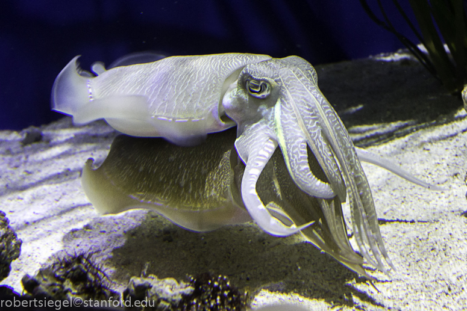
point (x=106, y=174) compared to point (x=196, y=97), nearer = point (x=196, y=97)
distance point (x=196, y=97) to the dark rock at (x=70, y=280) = 170 millimeters
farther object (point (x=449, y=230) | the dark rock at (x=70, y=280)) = point (x=449, y=230)
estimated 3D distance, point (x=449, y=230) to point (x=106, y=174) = 317 millimeters
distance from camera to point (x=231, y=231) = 370 millimeters
